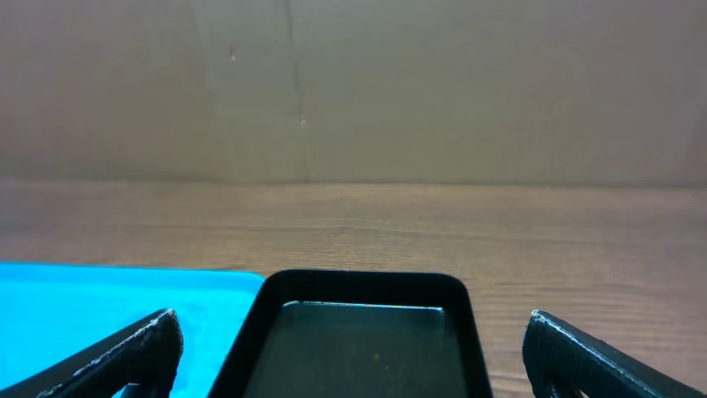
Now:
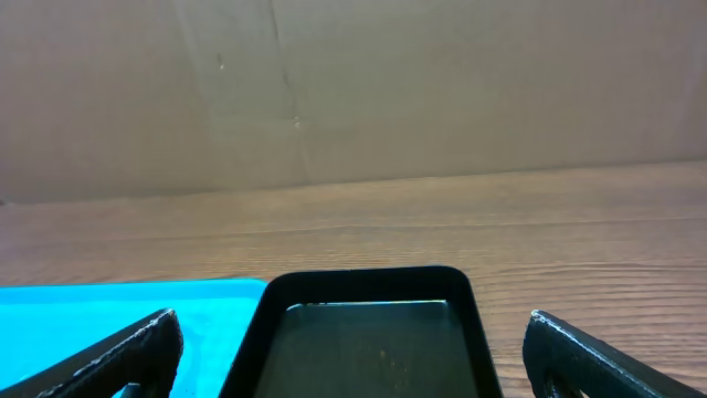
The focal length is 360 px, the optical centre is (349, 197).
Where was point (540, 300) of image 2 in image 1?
hidden
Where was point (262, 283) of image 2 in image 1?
[259, 278]
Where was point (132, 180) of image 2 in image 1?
[133, 165]
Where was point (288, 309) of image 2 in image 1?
[284, 305]
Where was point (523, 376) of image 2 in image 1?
[514, 387]
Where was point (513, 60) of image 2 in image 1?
[523, 74]
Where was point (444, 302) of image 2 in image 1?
[440, 310]
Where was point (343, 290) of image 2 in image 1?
[340, 290]
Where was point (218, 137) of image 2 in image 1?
[223, 128]
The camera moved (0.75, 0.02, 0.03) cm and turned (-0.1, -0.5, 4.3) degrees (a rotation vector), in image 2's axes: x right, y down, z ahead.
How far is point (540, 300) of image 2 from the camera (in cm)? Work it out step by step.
In image 1: hidden, so can't triangulate
Depth by eye ≈ 33.7 cm
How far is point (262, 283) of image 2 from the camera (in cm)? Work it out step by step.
In image 1: (259, 278)
Lens distortion: small
Without the rotation = (259, 278) rotated by (0.1, 0.5, -4.3) degrees = (269, 284)
Shift in x = 269 − 262 = 7 px, too small to triangulate
Depth by eye ≈ 38.9 cm
